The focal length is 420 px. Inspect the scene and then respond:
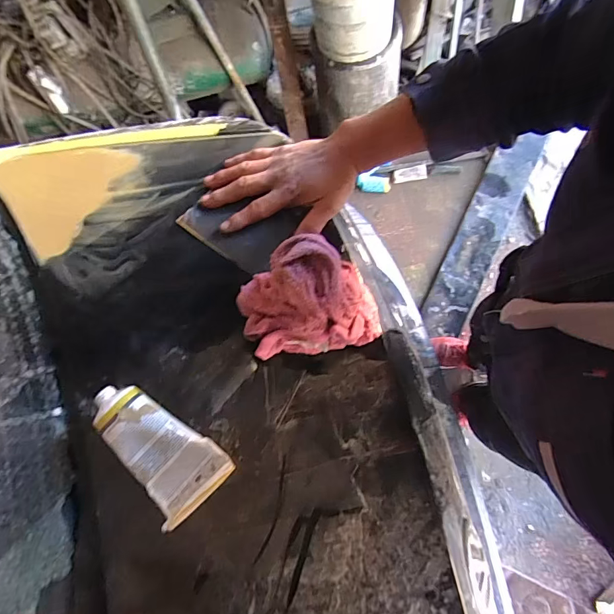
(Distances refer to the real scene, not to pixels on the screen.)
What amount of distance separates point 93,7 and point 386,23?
96.8cm

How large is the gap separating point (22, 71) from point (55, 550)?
161.3cm

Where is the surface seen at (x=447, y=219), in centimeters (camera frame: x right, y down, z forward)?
(53.3, -33.5, 158.6)

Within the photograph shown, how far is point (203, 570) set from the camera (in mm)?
411

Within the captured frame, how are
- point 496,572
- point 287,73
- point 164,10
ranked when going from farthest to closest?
point 287,73
point 164,10
point 496,572

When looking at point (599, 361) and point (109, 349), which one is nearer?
point (599, 361)

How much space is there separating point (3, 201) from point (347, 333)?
1.601 ft

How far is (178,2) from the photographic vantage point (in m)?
1.316

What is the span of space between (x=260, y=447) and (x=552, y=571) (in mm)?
1359

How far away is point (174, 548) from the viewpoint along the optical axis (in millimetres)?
416

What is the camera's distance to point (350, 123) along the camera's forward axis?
504mm

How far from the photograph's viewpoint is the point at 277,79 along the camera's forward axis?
5.505ft

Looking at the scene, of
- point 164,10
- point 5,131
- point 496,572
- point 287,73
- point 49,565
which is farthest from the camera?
point 5,131

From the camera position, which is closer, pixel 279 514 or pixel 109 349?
pixel 279 514

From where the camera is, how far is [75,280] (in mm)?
506

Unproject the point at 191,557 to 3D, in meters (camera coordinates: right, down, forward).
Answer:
(-0.114, 0.247, 0.414)

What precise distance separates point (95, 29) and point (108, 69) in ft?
0.403

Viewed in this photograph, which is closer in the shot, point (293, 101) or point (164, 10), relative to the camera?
point (164, 10)

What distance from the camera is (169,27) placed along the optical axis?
1357 mm

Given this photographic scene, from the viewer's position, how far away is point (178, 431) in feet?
1.395

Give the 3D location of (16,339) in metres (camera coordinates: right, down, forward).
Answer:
(-0.334, 0.037, 0.478)

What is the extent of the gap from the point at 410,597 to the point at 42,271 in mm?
548

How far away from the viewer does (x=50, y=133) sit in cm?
165.4
